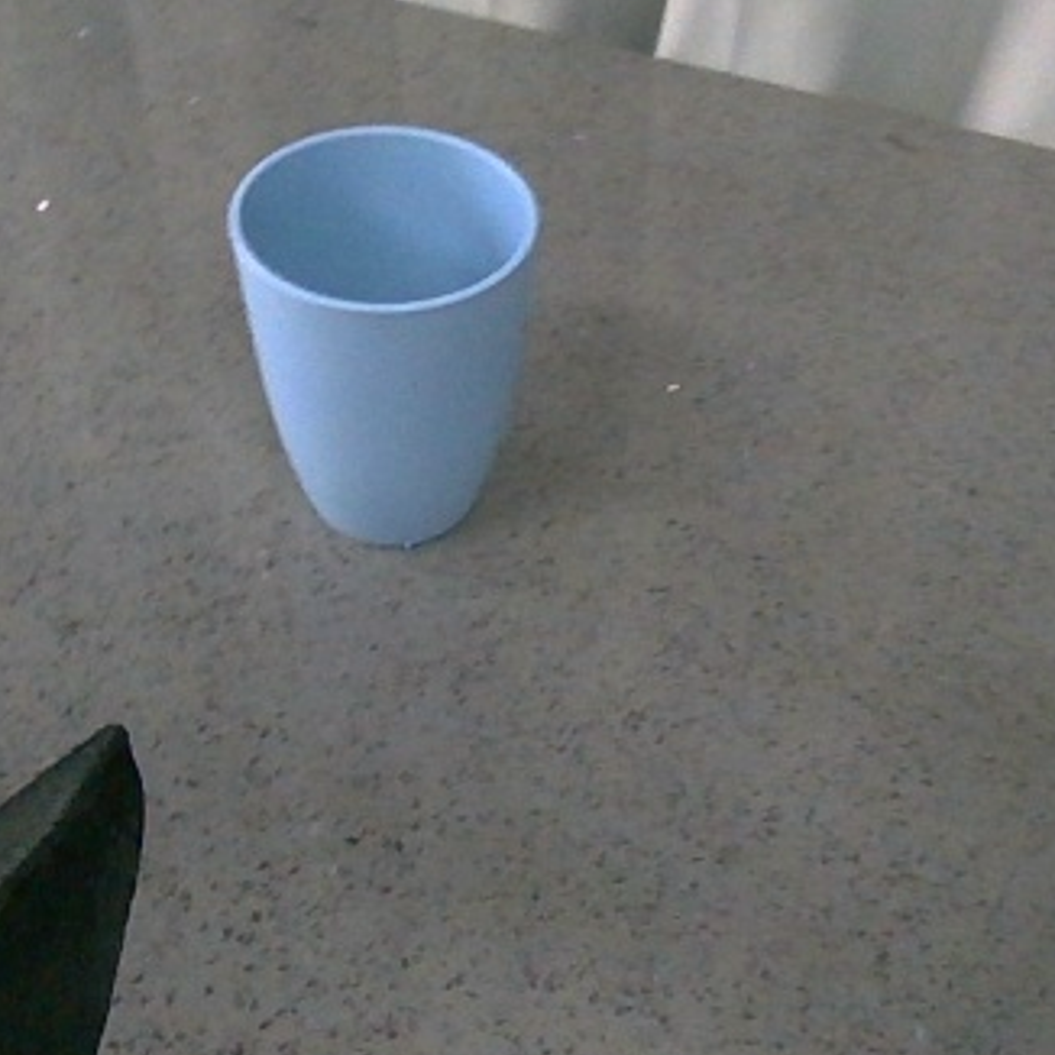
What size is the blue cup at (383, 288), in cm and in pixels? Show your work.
True span ≈ 11.7 cm
Edge pixels: (383, 127), (383, 542)
Span in the image = 542 − 127 = 415 px
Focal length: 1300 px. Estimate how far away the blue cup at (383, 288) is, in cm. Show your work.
Depth = focal length × true span / span in the image = 1300 × 11.7 / 415 = 36.7 cm
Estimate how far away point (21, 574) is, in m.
0.372
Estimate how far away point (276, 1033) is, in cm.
29.0
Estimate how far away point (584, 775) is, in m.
0.340
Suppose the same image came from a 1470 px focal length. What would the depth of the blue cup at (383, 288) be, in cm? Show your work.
Depth = focal length × true span / span in the image = 1470 × 11.7 / 415 = 41.4 cm
